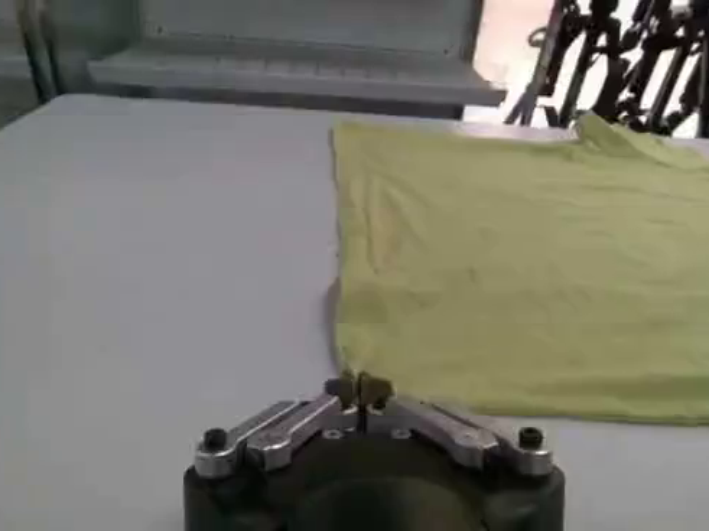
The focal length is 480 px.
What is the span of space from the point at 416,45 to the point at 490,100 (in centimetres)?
38.0

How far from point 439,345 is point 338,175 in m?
0.225

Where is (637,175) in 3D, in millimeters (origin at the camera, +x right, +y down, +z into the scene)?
(297, -95, 516)

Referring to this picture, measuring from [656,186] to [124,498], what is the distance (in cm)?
53.1

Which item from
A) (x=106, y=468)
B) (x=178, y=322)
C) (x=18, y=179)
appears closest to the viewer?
(x=106, y=468)

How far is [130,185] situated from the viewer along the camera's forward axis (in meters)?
0.379

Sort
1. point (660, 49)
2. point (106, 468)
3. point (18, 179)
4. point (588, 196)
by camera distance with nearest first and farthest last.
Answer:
1. point (106, 468)
2. point (18, 179)
3. point (588, 196)
4. point (660, 49)

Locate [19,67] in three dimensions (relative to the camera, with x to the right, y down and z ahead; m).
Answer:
(-0.663, -0.393, 0.905)

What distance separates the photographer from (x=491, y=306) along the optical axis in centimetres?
29.2

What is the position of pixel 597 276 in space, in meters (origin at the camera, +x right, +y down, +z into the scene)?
(0.166, 0.008, 0.334)

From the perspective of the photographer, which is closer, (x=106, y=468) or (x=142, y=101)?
(x=106, y=468)

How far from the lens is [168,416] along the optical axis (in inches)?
7.92

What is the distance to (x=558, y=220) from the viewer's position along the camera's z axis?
15.97 inches

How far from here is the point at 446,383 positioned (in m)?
0.235

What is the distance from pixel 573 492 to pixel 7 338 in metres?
0.270

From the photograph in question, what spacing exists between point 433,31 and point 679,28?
584 millimetres

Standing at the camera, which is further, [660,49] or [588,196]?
[660,49]

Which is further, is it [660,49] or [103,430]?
[660,49]

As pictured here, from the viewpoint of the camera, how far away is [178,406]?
206mm

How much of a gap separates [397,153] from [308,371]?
321 mm

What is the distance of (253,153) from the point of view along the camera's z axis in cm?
46.2

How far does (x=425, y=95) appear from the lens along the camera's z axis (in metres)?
1.059

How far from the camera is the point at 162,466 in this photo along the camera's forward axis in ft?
0.596
